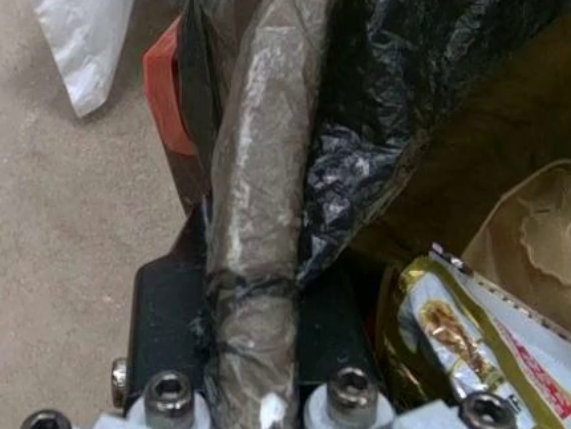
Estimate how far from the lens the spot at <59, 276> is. 648 mm
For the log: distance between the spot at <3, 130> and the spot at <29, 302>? 206 mm
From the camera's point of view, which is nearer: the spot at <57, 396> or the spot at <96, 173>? the spot at <57, 396>
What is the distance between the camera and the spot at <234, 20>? 138 mm
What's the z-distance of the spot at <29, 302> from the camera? 633 mm
